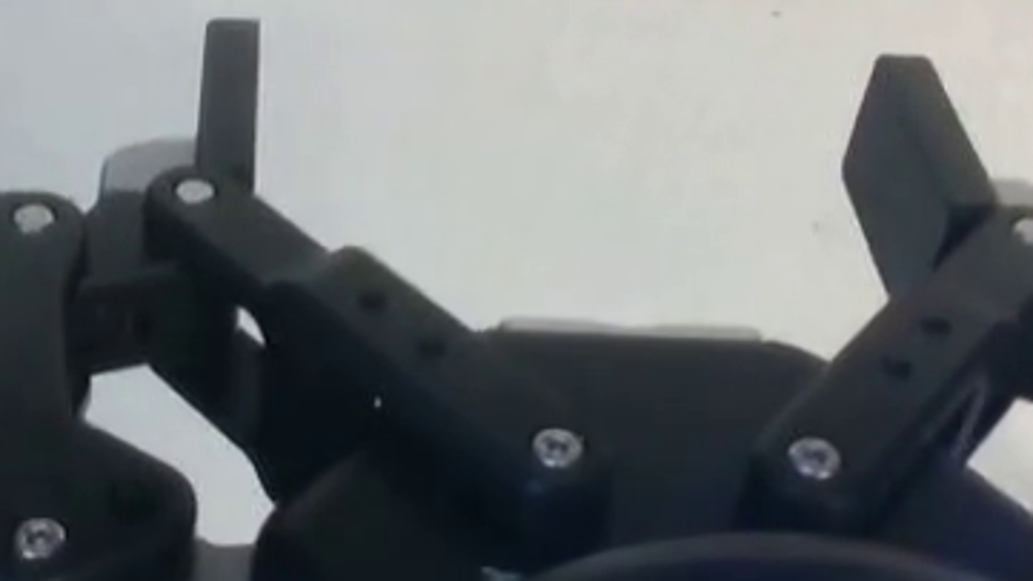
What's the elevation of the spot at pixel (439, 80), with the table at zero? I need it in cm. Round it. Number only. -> 0
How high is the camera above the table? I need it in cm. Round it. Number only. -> 50
